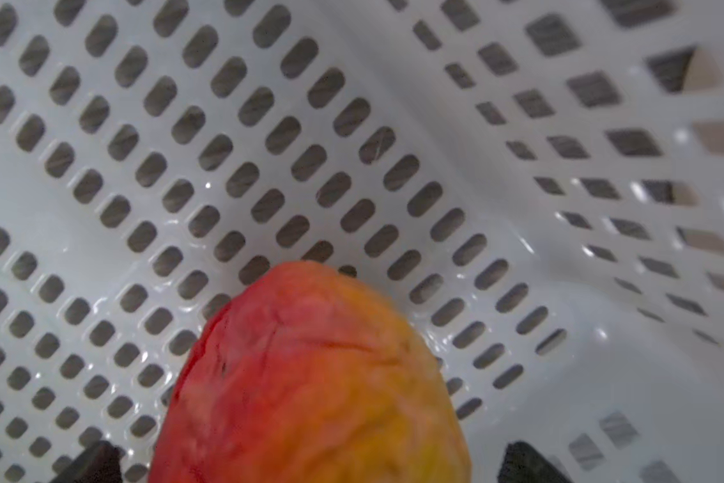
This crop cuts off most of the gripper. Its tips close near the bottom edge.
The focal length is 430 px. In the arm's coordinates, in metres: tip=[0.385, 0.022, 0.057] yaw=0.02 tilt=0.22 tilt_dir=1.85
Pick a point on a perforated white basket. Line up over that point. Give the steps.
Perforated white basket: pixel (63, 95)
Going straight down, the gripper lands at: (324, 463)
Gap right in the picture ≈ -0.069 m
Gap up in the picture ≈ 0.073 m
Picture right, in the arm's axes = (cos(yaw), sin(yaw)) = (cos(0.02), sin(0.02)) = (1.000, 0.020)
Picture up, in the arm's axes = (-sin(yaw), cos(yaw)) = (-0.020, 1.000)
Move = gap right · picture right + gap up · picture up = -0.069 · (1.000, 0.020) + 0.073 · (-0.020, 1.000) = (-0.070, 0.072) m
New position = tip + move = (0.385, 0.022) + (-0.070, 0.072) = (0.315, 0.094) m
Length of the move = √((-0.070)² + 0.072²) = 0.100 m
Lined up before the move (within 0.02 m)? 0.100 ≥ 0.02, so no
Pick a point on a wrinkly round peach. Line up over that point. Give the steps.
Wrinkly round peach: pixel (301, 382)
Going straight down, the gripper lands at: (324, 463)
Gap right in the picture ≈ -0.003 m
Gap up in the picture ≈ 0.026 m
Picture right, in the arm's axes = (cos(yaw), sin(yaw)) = (cos(0.02), sin(0.02)) = (1.000, 0.020)
Picture up, in the arm's axes = (-sin(yaw), cos(yaw)) = (-0.020, 1.000)
Move = gap right · picture right + gap up · picture up = -0.003 · (1.000, 0.020) + 0.026 · (-0.020, 1.000) = (-0.004, 0.026) m
New position = tip + move = (0.385, 0.022) + (-0.004, 0.026) = (0.381, 0.048) m
Length of the move = √((-0.004)² + 0.026²) = 0.026 m
Lined up before the move (within 0.02 m)? 0.026 ≥ 0.02, so no
